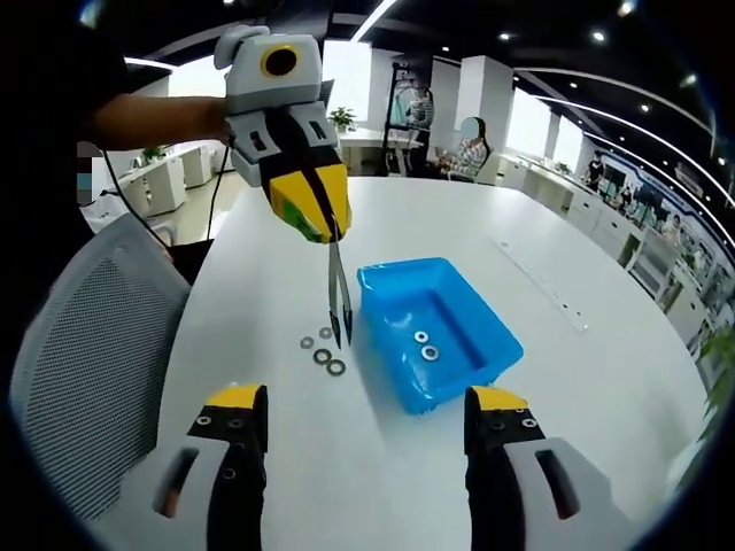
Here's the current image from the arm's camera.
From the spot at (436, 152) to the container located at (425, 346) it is 333 cm.
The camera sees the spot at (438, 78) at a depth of 298 cm.
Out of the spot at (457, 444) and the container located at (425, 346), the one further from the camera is the container located at (425, 346).
